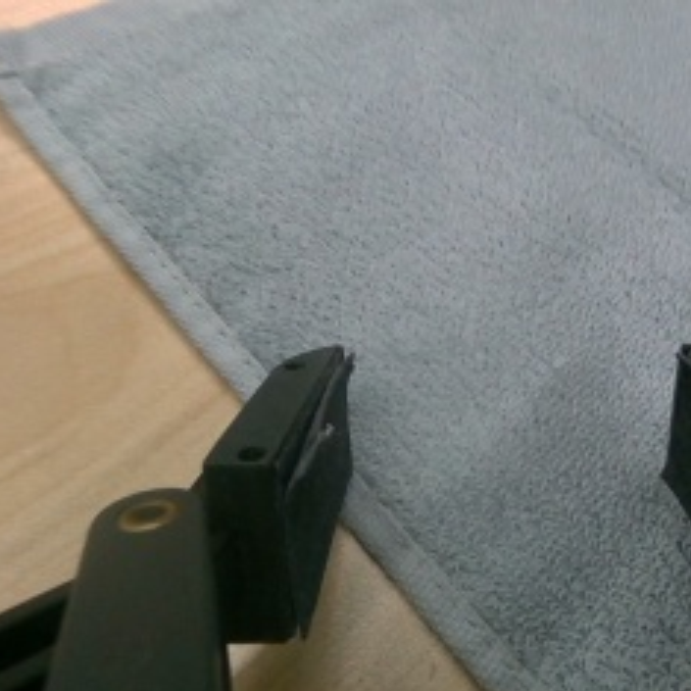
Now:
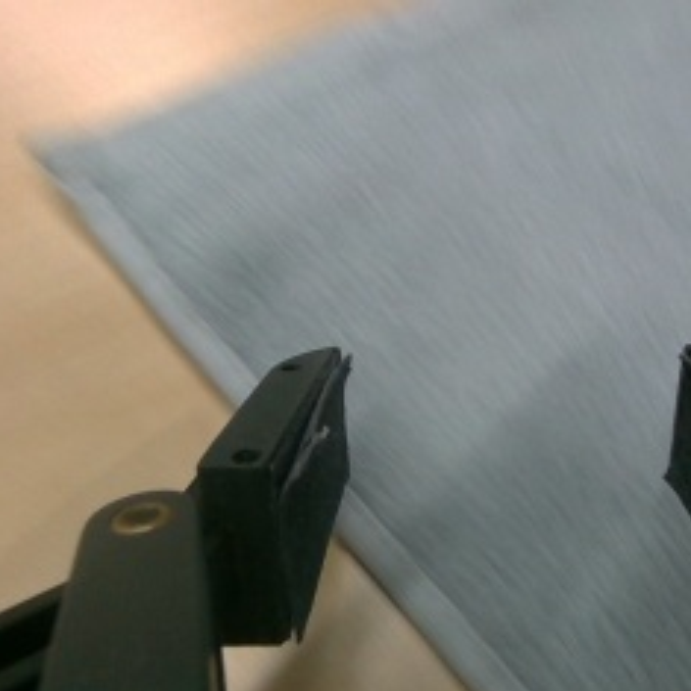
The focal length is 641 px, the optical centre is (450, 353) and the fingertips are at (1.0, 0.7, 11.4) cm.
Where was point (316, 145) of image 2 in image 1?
[254, 60]
